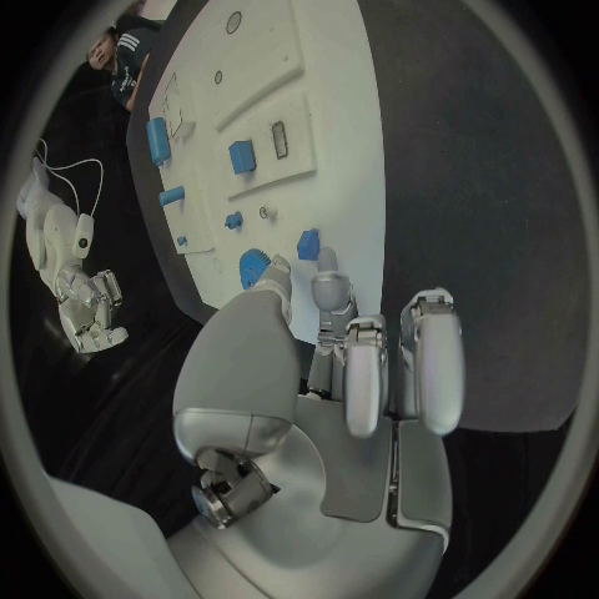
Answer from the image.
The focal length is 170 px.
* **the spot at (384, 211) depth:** 119 mm.
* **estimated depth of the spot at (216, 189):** 188 mm.
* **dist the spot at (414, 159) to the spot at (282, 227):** 131 mm.
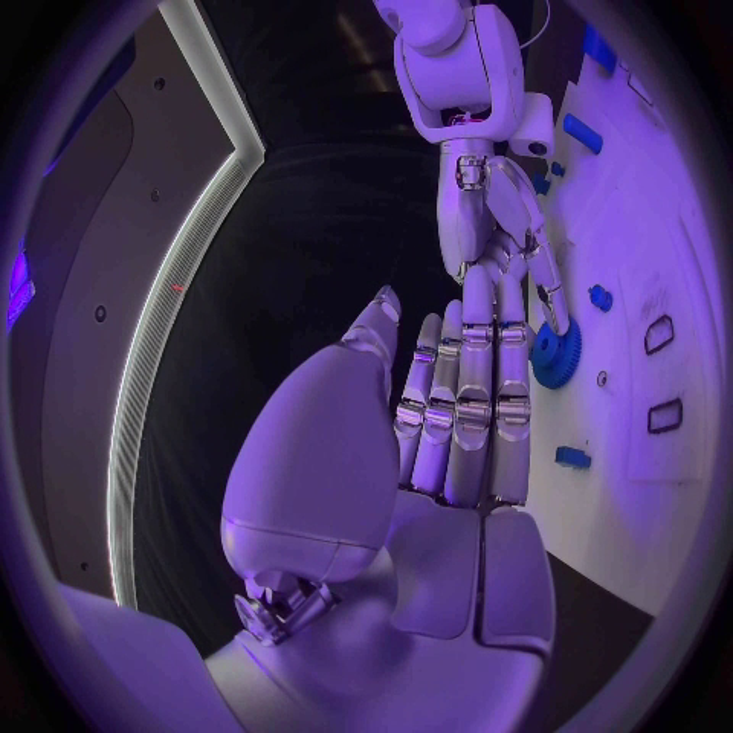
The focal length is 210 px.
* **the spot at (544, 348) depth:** 172 mm.
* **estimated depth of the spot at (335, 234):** 717 mm.
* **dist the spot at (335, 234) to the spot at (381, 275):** 245 mm.
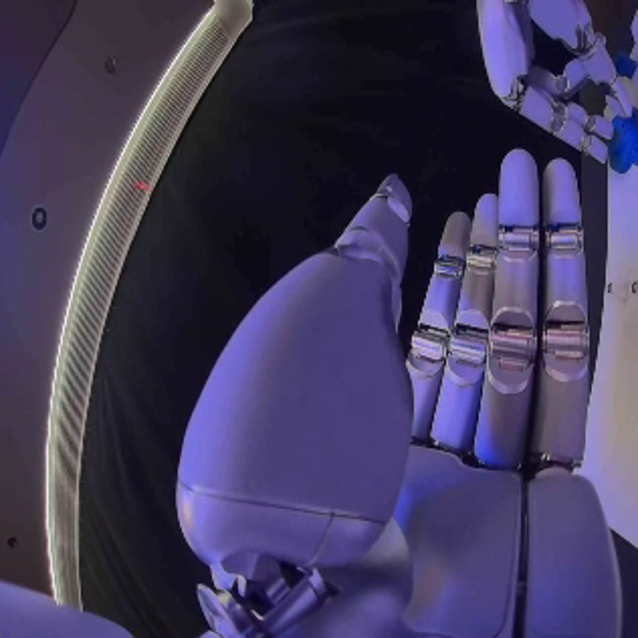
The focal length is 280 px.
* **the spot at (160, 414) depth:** 869 mm.
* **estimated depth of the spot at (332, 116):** 719 mm.
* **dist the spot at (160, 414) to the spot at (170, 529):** 316 mm.
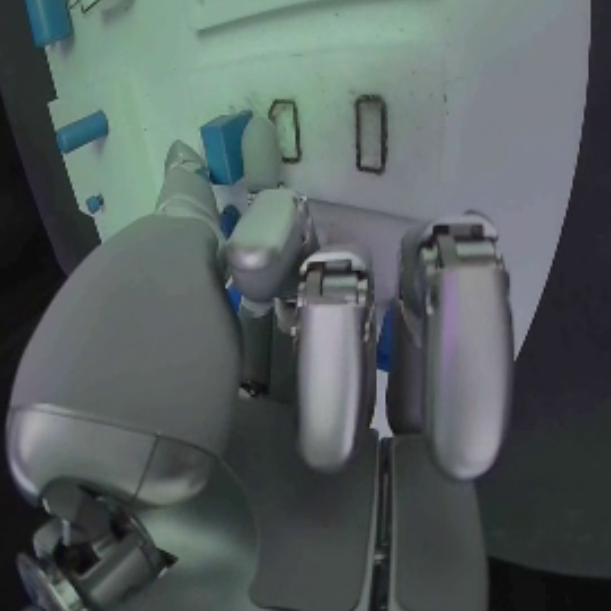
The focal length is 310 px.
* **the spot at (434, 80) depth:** 96 mm.
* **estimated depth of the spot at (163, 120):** 160 mm.
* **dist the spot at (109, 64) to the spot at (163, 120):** 64 mm.
